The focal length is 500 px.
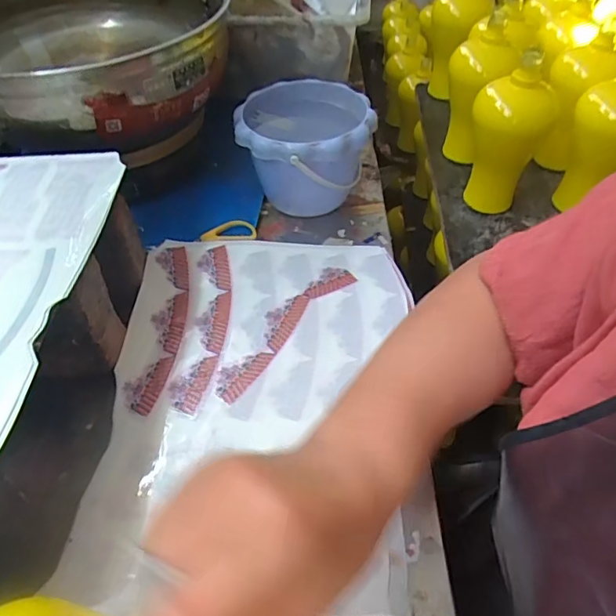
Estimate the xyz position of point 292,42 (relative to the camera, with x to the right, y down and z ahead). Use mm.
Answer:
(-21, -370, 697)

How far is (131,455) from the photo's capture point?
1.351 feet

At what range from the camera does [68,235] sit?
0.39 metres

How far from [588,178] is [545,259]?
0.50 m

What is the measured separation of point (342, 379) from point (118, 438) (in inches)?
7.88

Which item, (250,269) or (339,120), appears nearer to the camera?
(250,269)

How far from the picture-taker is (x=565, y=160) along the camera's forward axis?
2.347 ft

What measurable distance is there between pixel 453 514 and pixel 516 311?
0.775 ft

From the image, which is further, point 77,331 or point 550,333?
point 77,331

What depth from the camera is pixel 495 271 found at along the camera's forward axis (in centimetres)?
33.7

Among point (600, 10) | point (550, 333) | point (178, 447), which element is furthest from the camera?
point (600, 10)

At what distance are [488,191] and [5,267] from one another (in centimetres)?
61.0

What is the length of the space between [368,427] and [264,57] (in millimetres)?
637

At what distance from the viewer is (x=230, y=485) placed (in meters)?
0.19

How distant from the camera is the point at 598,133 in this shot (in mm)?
651

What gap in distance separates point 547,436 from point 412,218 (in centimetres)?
106.9

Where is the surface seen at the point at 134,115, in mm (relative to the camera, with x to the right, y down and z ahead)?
(-171, -190, 493)

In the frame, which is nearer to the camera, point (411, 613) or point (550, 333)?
point (550, 333)

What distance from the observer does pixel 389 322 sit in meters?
0.50

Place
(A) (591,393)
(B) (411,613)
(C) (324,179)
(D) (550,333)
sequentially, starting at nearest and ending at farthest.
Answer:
(A) (591,393) → (D) (550,333) → (B) (411,613) → (C) (324,179)

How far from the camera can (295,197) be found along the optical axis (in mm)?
585

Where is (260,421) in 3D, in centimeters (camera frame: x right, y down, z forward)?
(-4.1, 9.7, 42.7)

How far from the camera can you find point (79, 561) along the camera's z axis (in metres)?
0.35
